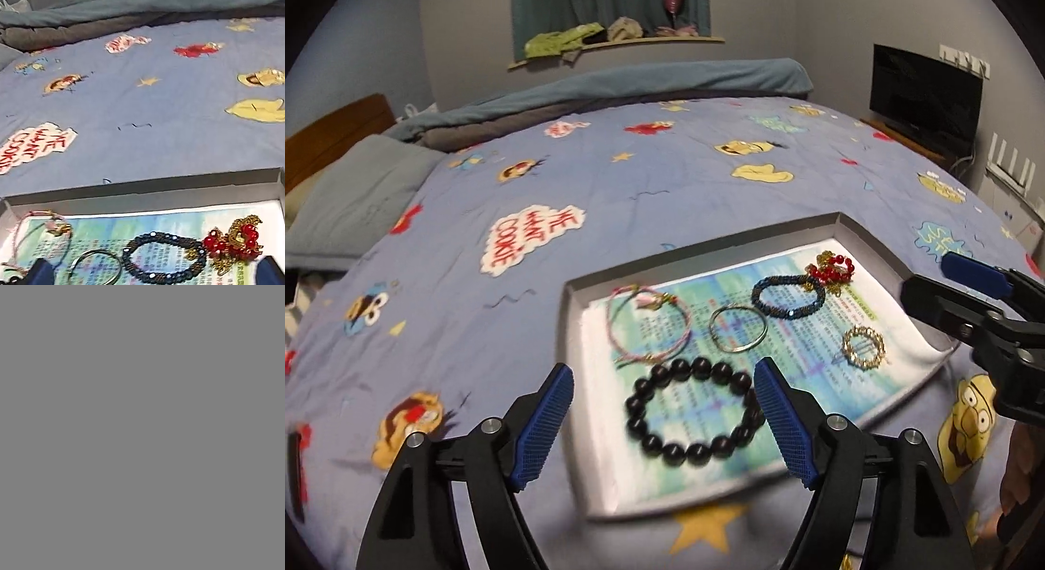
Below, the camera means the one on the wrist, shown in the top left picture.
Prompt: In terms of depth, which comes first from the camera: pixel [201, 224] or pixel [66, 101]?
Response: Pixel [201, 224].

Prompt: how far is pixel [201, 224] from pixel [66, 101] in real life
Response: 45.1 centimetres.

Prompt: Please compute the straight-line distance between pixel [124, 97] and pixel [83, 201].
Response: 30.6 centimetres.

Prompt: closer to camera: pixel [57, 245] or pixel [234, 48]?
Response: Pixel [57, 245].

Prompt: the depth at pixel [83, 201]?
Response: 29.5 centimetres.

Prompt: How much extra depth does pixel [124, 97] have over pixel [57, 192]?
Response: 26.7 centimetres.

